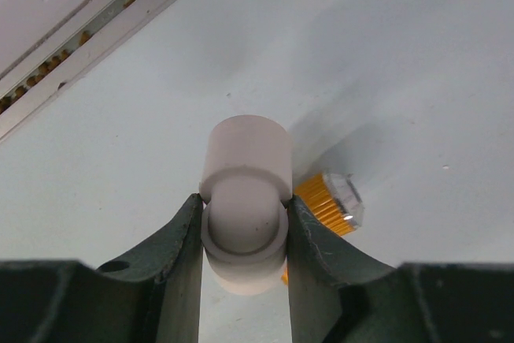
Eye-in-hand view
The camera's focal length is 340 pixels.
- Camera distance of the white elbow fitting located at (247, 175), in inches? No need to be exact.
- 5 in
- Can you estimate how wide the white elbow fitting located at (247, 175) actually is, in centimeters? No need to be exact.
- 3 cm
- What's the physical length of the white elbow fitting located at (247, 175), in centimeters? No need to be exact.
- 7 cm
